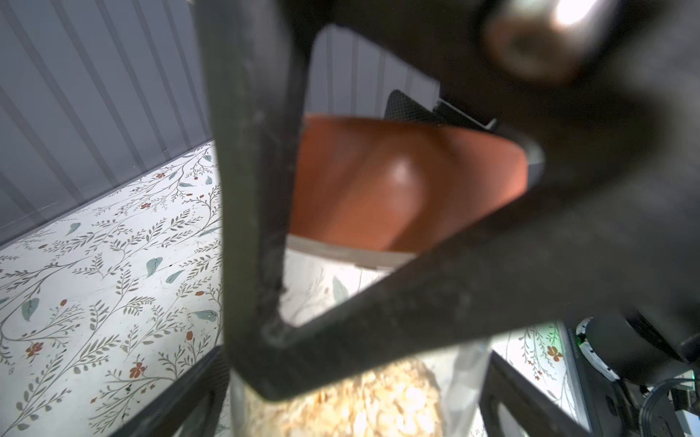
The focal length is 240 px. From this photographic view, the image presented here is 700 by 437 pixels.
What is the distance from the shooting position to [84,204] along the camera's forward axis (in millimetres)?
419

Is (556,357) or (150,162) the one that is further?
(150,162)

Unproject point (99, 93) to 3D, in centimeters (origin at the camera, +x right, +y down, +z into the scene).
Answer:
(-42.6, -19.9, 41.7)

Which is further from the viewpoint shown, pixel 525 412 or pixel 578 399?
pixel 578 399

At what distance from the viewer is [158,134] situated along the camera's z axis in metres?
0.521

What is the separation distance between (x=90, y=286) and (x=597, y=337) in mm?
587

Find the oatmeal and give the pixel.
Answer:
[359,401]

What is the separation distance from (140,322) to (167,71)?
479 mm

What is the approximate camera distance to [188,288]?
306 mm

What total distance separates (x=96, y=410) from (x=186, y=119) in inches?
21.16

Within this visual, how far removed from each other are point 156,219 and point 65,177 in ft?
0.579

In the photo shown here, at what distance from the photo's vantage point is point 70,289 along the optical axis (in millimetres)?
297

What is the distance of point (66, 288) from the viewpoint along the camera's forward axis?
0.297 m

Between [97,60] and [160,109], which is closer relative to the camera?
[97,60]

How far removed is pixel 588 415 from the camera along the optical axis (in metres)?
0.231

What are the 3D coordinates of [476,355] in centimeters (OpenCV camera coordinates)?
(3.4, 3.5, 6.6)

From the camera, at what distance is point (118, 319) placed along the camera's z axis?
0.898 ft

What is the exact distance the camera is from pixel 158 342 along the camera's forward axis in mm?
258
